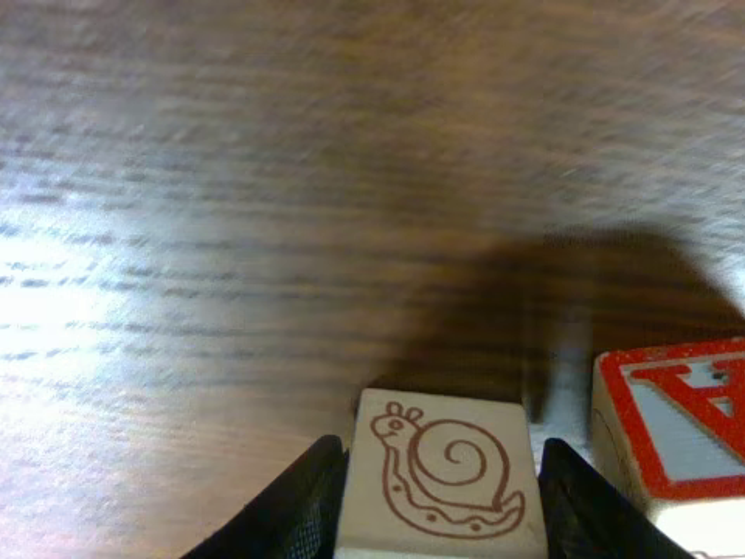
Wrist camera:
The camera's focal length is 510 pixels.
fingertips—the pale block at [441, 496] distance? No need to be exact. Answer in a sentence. Distance from the claw tips to the pale block at [441, 496] is estimated at 2 centimetres.
